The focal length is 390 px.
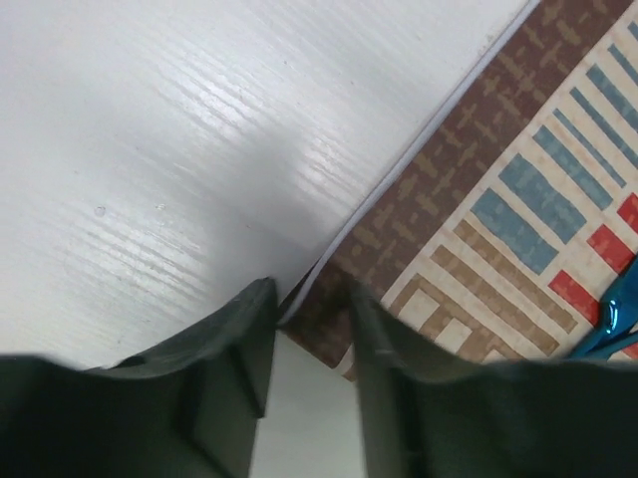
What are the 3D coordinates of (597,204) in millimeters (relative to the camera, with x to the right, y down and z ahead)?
(120, -19, 158)

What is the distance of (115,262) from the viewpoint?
5.68 inches

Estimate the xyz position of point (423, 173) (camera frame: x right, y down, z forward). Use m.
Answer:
(0.042, -0.029, 0.146)

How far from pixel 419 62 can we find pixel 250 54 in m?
0.063

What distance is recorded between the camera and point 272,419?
159mm

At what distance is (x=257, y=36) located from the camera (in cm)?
13.7

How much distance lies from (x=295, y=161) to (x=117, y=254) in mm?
74

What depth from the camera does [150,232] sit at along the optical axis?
14.5 cm

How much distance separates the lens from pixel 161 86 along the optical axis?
136mm

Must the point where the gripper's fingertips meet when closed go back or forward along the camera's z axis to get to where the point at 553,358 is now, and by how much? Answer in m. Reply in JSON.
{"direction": "forward", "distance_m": 0.020}

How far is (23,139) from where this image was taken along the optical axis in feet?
0.431

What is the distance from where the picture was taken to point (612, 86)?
15.1 cm

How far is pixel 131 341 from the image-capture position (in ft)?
0.482

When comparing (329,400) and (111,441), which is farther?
(329,400)

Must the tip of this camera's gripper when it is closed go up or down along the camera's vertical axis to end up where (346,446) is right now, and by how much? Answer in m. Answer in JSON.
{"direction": "down", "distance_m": 0.067}

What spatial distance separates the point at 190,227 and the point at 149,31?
6.9cm

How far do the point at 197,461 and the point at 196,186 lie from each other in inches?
3.92

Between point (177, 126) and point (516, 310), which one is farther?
point (516, 310)

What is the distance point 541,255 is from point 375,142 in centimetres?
8.5

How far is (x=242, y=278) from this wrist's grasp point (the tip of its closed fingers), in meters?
0.022

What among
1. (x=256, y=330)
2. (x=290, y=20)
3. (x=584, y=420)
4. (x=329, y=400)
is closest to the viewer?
(x=584, y=420)

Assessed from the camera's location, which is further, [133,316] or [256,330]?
[133,316]

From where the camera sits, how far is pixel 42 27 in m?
0.128

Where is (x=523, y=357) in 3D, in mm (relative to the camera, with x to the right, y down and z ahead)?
(94, 47, 169)

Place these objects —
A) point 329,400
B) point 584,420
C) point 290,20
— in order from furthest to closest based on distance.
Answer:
point 329,400 > point 290,20 > point 584,420

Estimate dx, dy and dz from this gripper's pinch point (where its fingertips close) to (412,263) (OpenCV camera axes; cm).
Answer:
(4.4, -1.1, 0.3)

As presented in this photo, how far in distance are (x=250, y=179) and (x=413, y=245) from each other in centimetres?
6.7
